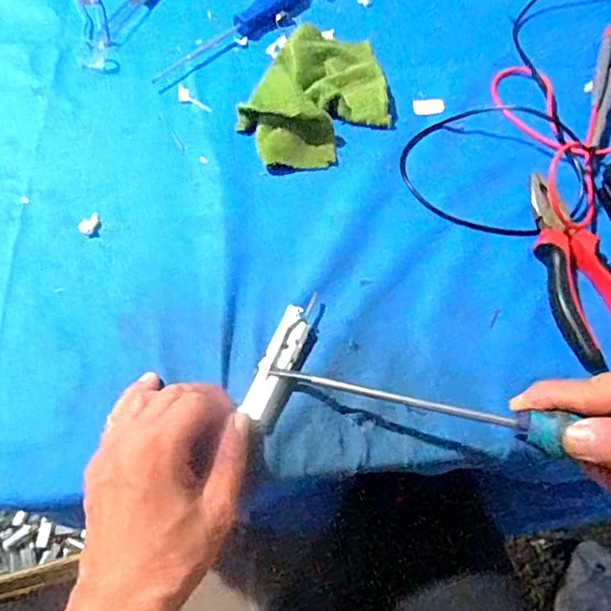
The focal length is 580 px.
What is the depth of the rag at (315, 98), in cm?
47.2
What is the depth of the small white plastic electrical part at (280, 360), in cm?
36.7
